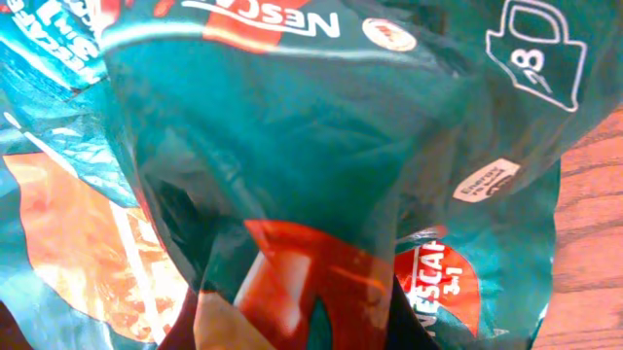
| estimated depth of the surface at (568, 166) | 12.5cm |
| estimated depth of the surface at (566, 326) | 13.6cm |
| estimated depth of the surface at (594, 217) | 12.7cm |
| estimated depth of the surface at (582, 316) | 13.5cm |
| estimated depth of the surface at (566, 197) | 12.7cm |
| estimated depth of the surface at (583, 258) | 13.0cm |
